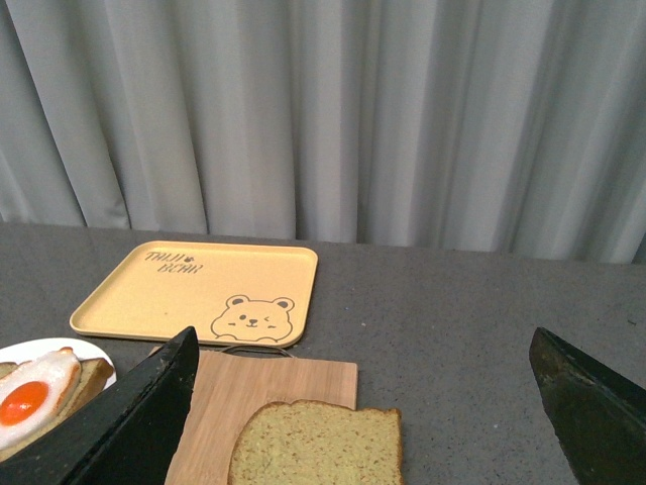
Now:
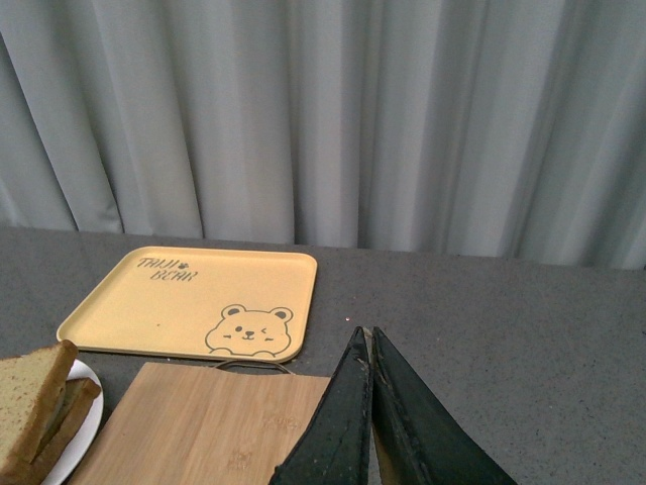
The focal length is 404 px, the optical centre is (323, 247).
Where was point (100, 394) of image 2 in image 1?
[113, 374]
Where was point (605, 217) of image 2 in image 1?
[594, 213]
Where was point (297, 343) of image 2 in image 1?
[298, 330]
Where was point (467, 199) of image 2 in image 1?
[462, 196]
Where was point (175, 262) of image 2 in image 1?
[181, 256]
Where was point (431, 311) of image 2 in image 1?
[427, 301]
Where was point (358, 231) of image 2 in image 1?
[357, 227]
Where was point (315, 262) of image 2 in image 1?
[316, 256]
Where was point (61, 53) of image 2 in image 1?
[74, 55]
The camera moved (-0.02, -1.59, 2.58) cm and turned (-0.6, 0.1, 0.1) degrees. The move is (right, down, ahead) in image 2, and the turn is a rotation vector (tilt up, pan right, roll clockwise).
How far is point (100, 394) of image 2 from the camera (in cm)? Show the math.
In image 1: (113, 374)
Lens distortion: small
Corrected for the turn = (113, 374) rotated by (0.6, -0.1, -0.1) degrees = (113, 370)
Shift in y = 370 − 394 = -24 px
Pixels from centre = 370 − 247 = 123 px
Depth = (focal length × move down − pixels from centre × move ahead) ÷ shift = (404 × (-1.59) − 123 × 2.58) ÷ (-24) = (-642.36 − 317.34) ÷ (-24) = -959.7 ÷ (-24) = 40.0 cm
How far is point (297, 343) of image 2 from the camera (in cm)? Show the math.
In image 1: (298, 330)
Lens distortion: small
Corrected for the turn = (298, 330) rotated by (0.6, -0.1, -0.1) degrees = (297, 326)
Shift in y = 326 − 343 = -17 px
Pixels from centre = 326 − 247 = 79 px
Depth = (focal length × move down − pixels from centre × move ahead) ÷ shift = (404 × (-1.59) − 79 × 2.58) ÷ (-17) = (-642.36 − 203.82) ÷ (-17) = -846.18 ÷ (-17) = 49.8 cm
